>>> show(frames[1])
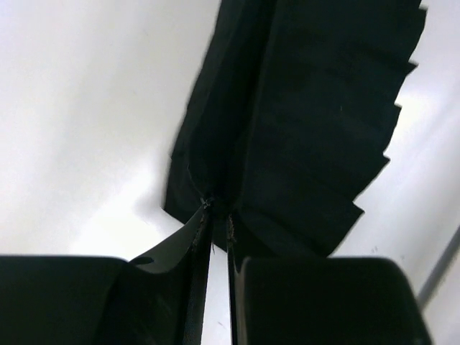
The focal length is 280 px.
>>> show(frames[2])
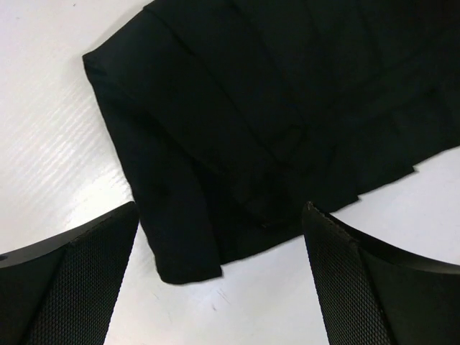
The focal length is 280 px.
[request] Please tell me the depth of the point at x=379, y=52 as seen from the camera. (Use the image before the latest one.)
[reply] 31.5 centimetres
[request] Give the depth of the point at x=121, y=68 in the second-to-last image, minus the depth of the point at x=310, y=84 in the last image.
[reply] 7.9 centimetres
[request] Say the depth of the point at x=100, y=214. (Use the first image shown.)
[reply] 28.8 centimetres
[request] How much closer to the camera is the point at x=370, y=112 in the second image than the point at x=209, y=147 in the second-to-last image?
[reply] 5.2 centimetres
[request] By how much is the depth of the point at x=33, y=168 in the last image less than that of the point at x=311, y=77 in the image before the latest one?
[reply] 9.4 centimetres
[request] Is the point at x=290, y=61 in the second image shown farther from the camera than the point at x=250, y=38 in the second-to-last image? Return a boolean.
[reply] false
